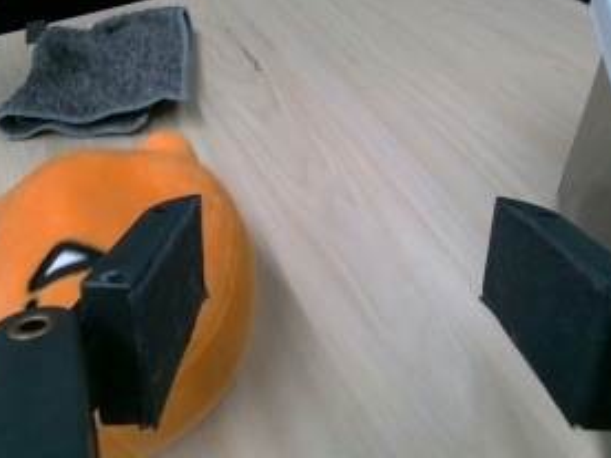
Question: Find the distance between the round orange plush toy and the camera. Report lengths in m.
Answer: The round orange plush toy appears at a camera distance of 0.184 meters.

Question: I need the width of the grey cloth at <107, 67>. Report lengths in m.
Answer: The width across the grey cloth at <107, 67> works out to 0.134 meters.

